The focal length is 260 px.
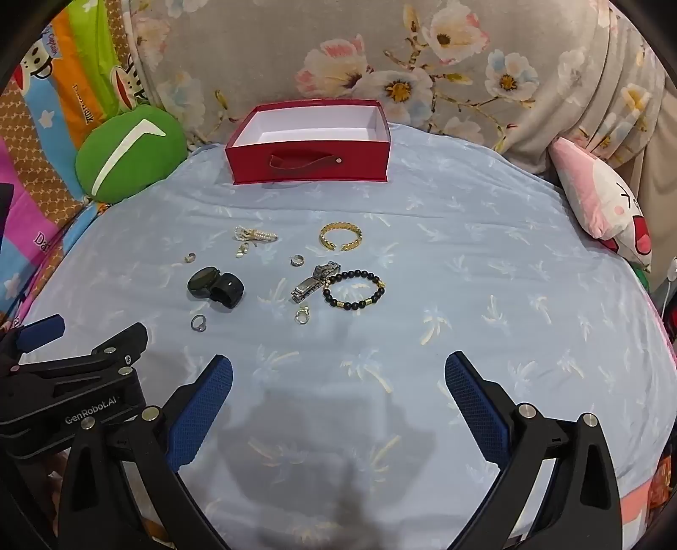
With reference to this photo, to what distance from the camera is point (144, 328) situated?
0.134 m

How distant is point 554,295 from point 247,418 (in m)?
0.428

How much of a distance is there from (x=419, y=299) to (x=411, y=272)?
4.3 cm

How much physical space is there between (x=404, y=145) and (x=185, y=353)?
2.055 ft

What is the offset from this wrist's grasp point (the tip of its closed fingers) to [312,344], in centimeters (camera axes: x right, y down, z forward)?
(-2.8, 2.3, 12.7)

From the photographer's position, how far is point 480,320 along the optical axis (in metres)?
0.274

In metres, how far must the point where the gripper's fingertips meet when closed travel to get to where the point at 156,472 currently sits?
0.101

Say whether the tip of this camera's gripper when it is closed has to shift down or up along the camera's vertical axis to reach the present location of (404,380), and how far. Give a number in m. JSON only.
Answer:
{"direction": "down", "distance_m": 0.053}

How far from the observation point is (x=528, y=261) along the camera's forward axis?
34.8cm

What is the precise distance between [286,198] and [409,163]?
0.990 feet

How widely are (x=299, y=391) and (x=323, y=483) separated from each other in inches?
3.45

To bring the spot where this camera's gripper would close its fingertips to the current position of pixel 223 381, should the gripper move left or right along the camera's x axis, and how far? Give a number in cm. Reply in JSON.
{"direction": "left", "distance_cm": 5.0}

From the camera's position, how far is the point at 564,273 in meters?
0.332

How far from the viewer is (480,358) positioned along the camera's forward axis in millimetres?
241

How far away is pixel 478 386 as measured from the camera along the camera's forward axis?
0.080m

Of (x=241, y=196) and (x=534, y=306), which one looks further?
(x=241, y=196)

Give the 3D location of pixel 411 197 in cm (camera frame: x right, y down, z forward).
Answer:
(13.3, -16.2, 45.8)

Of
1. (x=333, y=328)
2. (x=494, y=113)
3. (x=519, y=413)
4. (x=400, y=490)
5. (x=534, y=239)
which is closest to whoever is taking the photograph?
(x=519, y=413)

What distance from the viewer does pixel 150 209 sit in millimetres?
455

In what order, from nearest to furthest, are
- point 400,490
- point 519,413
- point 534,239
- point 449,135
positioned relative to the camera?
point 519,413 → point 400,490 → point 534,239 → point 449,135

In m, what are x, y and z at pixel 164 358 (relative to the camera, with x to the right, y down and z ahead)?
(-0.195, 0.082, 0.235)

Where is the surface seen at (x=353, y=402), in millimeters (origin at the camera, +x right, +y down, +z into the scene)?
(12, 104, 216)

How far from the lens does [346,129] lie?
61.6 cm

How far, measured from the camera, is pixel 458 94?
1.642 ft

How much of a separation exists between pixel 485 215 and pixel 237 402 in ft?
1.610

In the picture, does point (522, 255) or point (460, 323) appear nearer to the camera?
point (460, 323)

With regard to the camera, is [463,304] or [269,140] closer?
[463,304]
